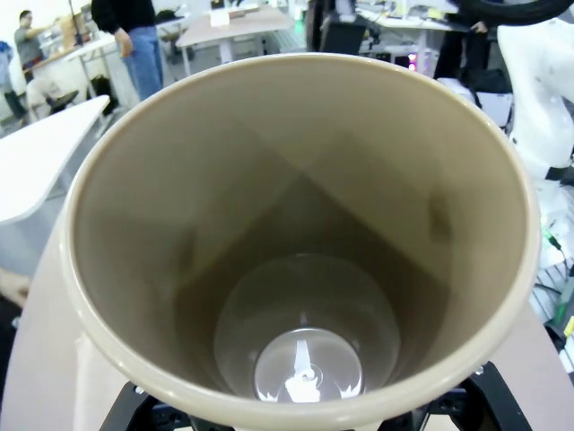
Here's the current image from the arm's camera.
Query: In this picture, how far from the camera is the surface at (438, 28)? Reply in plain English.
Result: Around 4.9 feet.
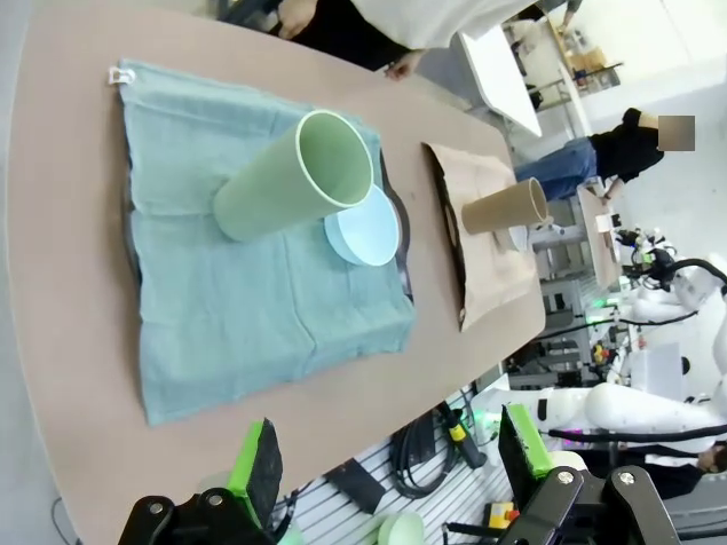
Query: In this picture, how far from the camera is the surface at (235, 284)? Reply in plain English.
Result: Around 1.4 feet.
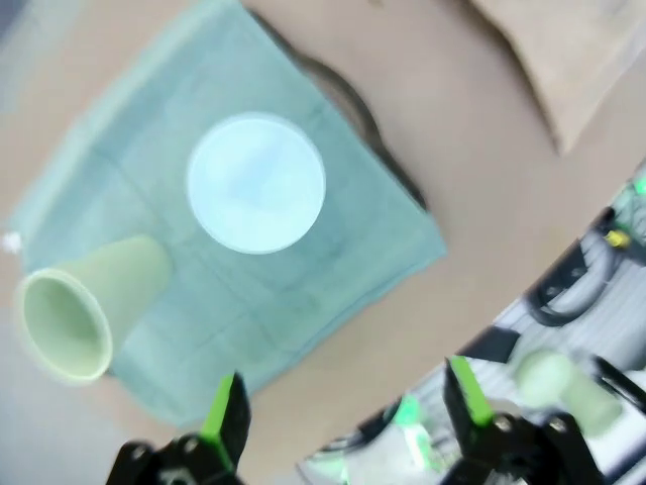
Query: In this picture, how far from the camera is the surface at (352, 272)? Reply in plain English.
Result: Around 1.2 feet.
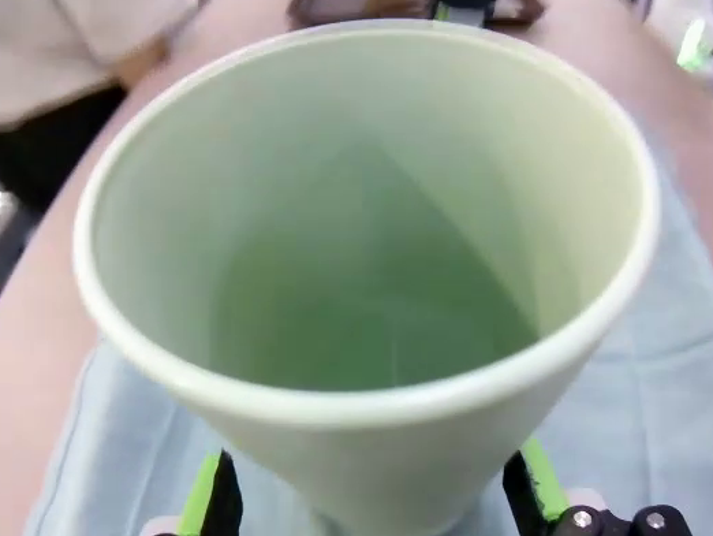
Query: In this picture, how far from the camera is the surface at (448, 287)? Reply in plain English.
Result: Around 0.4 feet.
